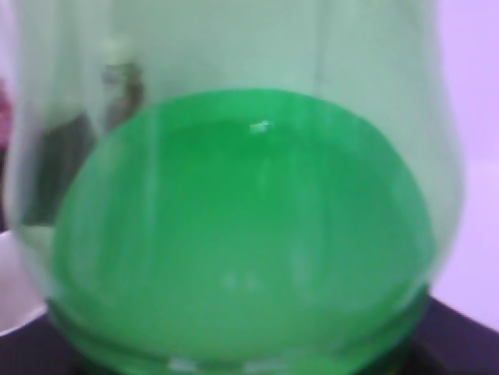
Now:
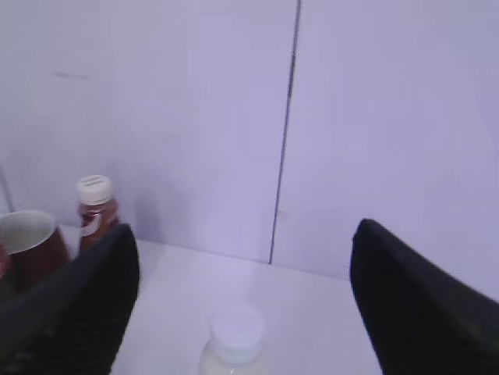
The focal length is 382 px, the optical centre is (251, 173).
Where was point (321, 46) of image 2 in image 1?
out of view
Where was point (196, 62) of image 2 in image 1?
out of view
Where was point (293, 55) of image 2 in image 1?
out of view
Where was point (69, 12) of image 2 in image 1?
out of view
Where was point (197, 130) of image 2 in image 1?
out of view
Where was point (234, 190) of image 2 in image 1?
[244, 57]
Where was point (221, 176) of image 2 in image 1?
[227, 42]
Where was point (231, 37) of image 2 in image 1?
out of view
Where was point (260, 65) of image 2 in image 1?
out of view
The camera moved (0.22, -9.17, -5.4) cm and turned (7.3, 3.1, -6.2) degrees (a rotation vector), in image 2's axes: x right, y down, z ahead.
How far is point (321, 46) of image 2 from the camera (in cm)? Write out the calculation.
Same point in image 1: out of view, so can't triangulate
Depth ≈ 36.5 cm
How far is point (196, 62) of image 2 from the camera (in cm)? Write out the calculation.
Same point in image 1: out of view, so can't triangulate
Depth ≈ 40.2 cm
